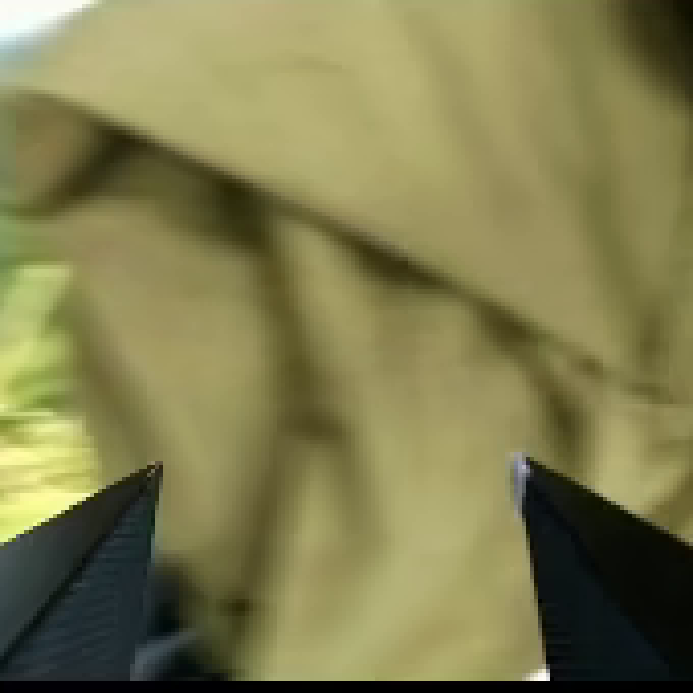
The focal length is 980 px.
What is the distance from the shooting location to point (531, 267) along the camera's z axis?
1.199ft

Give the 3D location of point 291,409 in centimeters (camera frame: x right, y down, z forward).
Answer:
(-1.9, 2.1, 33.1)

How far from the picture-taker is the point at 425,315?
0.348 metres

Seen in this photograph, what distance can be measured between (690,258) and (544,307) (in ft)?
0.254

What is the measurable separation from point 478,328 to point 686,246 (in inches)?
4.11

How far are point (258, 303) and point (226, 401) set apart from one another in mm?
34

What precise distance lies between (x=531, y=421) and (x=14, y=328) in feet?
0.623

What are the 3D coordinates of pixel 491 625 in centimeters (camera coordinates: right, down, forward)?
(5.4, 10.5, 36.8)

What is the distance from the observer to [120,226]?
30.9 centimetres

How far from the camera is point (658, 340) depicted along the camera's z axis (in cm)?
39.8

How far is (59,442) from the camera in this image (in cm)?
32.8

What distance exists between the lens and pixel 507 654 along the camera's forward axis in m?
0.373

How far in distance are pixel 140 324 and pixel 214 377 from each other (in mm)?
30

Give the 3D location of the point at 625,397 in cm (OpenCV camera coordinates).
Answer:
(11.0, 2.0, 38.8)

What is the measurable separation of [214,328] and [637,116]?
19.5cm

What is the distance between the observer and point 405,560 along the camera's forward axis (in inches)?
13.64

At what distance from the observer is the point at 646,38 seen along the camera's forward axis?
1.310ft

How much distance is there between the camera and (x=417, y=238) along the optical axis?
0.338 m
